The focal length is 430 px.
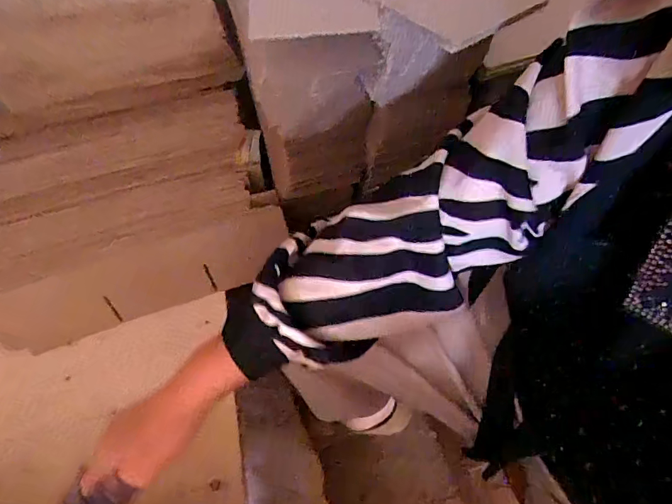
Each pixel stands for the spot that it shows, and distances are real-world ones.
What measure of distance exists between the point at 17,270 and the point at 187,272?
19.7 centimetres

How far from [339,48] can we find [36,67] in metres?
0.469

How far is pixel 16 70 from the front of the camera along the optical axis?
56.3 centimetres

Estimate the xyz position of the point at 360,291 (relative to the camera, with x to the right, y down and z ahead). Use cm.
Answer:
(1.9, 3.2, 35.5)

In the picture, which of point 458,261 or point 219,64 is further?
point 219,64

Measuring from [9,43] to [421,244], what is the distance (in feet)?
1.954

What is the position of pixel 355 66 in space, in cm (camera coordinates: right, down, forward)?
(1.8, -17.3, 39.5)

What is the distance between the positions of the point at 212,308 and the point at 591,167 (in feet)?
1.525

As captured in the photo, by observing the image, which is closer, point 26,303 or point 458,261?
point 458,261

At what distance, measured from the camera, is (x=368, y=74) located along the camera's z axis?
402 millimetres

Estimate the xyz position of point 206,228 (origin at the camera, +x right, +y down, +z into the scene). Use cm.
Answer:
(-16.4, -3.0, 53.8)

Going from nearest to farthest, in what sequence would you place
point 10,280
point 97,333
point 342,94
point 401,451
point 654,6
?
point 654,6, point 342,94, point 10,280, point 97,333, point 401,451

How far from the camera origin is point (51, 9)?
0.520 m

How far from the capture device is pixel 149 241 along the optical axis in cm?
52.9

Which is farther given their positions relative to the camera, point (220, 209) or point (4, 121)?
point (4, 121)

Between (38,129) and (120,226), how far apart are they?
258 mm

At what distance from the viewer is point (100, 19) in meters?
0.552

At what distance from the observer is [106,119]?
0.648 meters

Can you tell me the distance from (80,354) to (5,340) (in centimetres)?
9.5

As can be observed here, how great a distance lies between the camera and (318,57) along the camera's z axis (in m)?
0.385

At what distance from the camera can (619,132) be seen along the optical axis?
22.3 cm

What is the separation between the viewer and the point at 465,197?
0.302 metres

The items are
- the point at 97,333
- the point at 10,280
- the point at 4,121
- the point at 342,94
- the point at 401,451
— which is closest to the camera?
the point at 342,94
